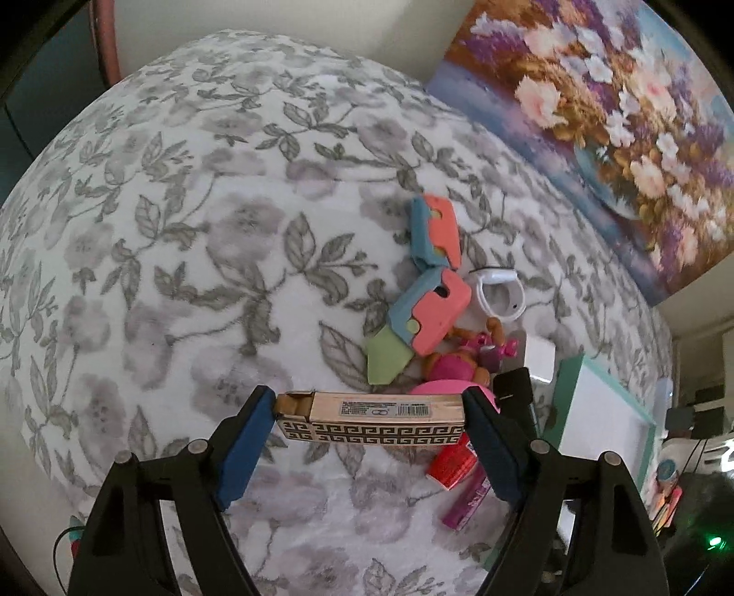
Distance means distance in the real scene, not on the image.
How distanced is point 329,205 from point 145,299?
0.167 m

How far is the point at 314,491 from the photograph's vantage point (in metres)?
0.161

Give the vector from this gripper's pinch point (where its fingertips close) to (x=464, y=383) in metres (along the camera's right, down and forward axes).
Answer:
(0.062, 0.008, 0.033)

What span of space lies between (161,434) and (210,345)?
0.076 meters

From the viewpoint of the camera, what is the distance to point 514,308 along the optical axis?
226 mm

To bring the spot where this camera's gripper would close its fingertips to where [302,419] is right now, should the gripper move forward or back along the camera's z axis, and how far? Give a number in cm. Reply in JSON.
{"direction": "back", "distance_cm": 2.6}

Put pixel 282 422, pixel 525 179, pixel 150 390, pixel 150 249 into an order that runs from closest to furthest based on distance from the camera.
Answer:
pixel 282 422 < pixel 150 390 < pixel 150 249 < pixel 525 179

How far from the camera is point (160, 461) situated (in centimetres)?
6.1

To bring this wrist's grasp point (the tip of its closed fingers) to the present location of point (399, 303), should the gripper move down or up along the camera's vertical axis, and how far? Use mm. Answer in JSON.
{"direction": "up", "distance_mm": 43}

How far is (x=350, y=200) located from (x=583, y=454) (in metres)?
0.363

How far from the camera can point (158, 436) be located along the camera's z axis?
0.468ft

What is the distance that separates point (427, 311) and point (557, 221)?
10.76 inches

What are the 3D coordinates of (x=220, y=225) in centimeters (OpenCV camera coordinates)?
(-11.5, -7.1, 19.4)

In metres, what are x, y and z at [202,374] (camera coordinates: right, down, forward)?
(-0.110, 0.040, 0.164)

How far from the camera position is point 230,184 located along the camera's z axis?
0.205 metres

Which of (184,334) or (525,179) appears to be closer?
(184,334)

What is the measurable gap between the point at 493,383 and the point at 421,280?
0.098 meters

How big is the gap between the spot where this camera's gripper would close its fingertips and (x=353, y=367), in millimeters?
62

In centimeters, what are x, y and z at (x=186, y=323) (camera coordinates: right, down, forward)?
(-12.6, 0.6, 17.0)

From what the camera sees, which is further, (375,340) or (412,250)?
(412,250)

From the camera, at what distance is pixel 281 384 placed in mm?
177

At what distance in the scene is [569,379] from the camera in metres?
0.214

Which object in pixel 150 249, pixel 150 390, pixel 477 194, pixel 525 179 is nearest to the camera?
pixel 150 390

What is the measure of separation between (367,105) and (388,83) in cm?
9.1

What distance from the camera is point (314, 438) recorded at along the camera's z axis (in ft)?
0.373

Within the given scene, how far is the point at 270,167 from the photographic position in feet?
0.721

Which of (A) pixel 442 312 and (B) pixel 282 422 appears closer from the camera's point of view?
(B) pixel 282 422
